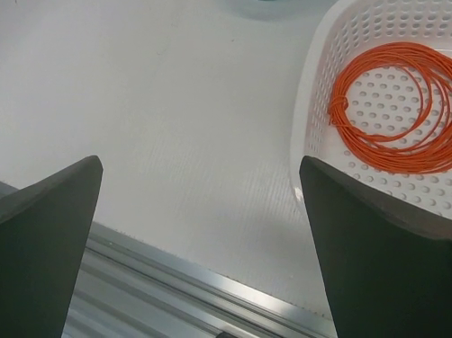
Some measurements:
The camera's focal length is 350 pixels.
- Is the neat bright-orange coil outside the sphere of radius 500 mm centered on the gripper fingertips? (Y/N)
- N
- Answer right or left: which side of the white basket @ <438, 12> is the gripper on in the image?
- left
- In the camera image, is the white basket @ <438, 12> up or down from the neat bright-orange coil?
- up
